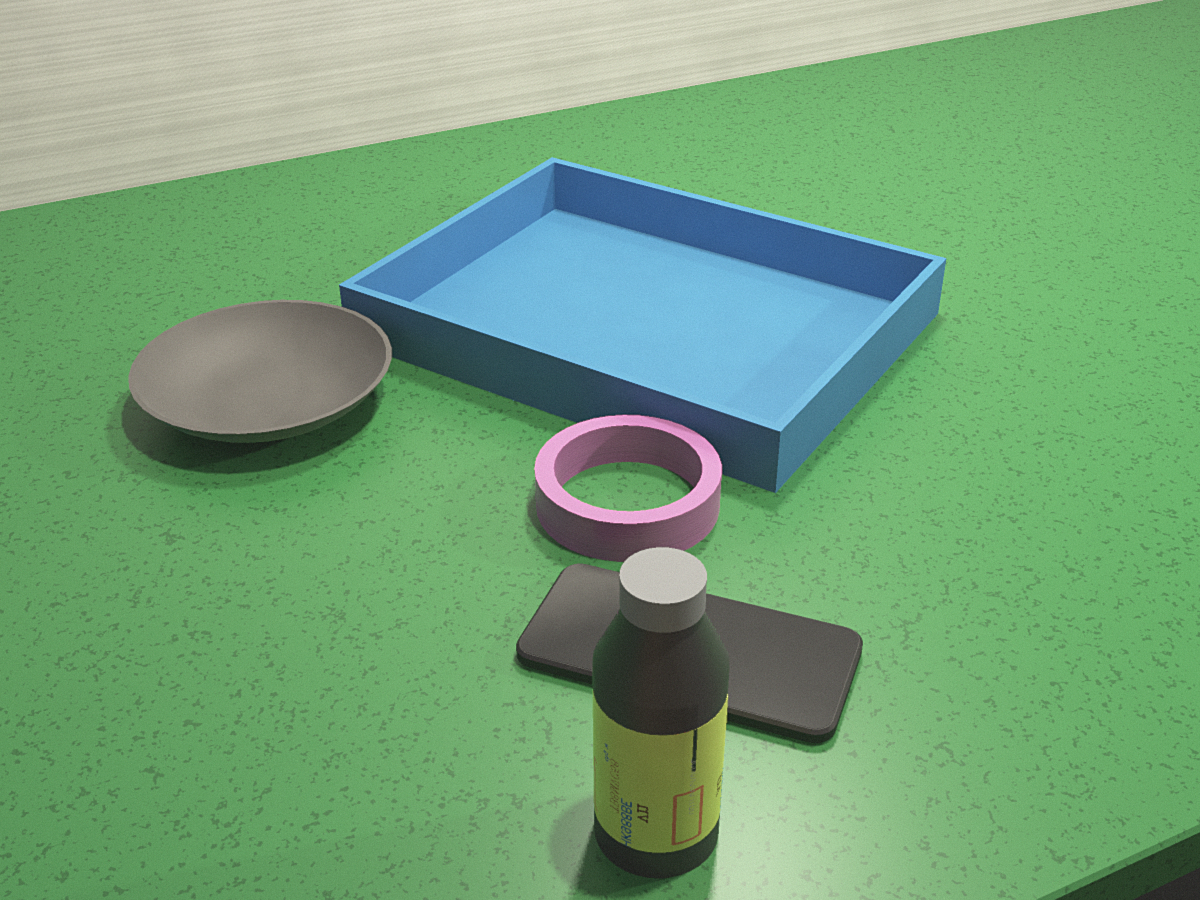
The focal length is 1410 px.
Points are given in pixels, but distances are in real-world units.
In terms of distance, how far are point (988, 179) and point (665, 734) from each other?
2.311ft

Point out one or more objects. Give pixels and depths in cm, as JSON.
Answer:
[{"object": "tray", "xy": [654, 311], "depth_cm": 89.4}, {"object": "bottle", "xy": [659, 719], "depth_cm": 48.8}]

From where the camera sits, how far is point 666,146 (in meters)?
1.122

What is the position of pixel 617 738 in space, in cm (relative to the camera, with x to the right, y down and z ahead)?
(0.6, 10.3, 50.1)

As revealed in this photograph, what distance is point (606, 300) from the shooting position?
0.906 m

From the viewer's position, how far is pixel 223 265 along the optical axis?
95.6 cm

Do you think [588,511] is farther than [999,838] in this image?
Yes

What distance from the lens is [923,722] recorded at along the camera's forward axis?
60.3 cm

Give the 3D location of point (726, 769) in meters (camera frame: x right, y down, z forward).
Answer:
(0.052, 0.132, 0.581)

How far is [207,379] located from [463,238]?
203 millimetres

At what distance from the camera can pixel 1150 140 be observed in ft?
3.699

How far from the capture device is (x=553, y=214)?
1.012m

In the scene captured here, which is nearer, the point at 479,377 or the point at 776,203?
the point at 479,377

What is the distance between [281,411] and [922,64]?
747 mm

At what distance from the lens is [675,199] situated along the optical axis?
958 millimetres

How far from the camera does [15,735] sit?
23.58 inches

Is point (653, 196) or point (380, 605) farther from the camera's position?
point (653, 196)

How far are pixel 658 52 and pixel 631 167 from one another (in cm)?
16.8
